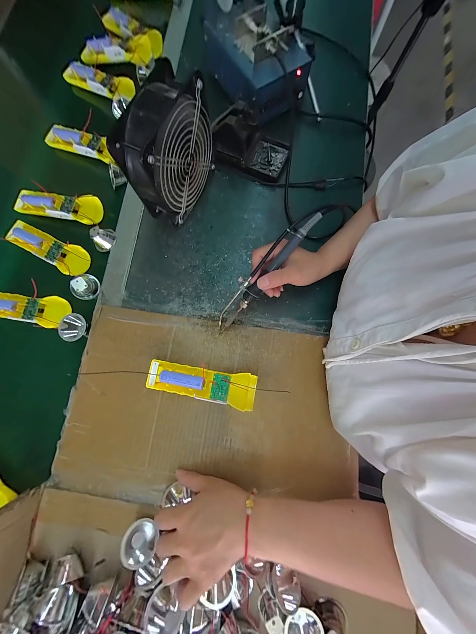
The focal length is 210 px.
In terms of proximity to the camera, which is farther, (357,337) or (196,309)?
(196,309)

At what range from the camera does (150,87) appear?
9.47 inches

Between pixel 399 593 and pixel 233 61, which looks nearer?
pixel 399 593

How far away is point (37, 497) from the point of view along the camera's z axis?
29.0 centimetres

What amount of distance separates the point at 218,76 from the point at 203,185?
0.586 ft

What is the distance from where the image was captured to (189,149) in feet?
0.972

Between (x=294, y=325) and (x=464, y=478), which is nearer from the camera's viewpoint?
(x=464, y=478)

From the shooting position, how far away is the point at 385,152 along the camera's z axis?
1080mm

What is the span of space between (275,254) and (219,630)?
44.5cm

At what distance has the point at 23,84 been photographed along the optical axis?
464 mm

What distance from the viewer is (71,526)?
0.963 ft

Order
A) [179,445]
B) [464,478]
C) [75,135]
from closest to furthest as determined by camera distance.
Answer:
[464,478] < [179,445] < [75,135]

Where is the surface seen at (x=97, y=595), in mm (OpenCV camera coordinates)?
(-166, 329, 254)

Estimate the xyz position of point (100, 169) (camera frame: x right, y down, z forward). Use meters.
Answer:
(-0.254, -0.271, 0.396)

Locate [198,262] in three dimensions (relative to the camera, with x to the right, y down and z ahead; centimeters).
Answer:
(-6.8, -9.5, 37.3)

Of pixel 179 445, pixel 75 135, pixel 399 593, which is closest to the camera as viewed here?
pixel 399 593

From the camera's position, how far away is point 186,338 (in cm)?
34.7

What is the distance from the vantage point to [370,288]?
23.8 centimetres

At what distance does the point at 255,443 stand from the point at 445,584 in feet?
0.666

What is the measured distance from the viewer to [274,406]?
0.326 metres

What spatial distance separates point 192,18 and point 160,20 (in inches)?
5.78

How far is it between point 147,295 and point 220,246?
0.152 metres

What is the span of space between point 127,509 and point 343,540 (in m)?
0.276
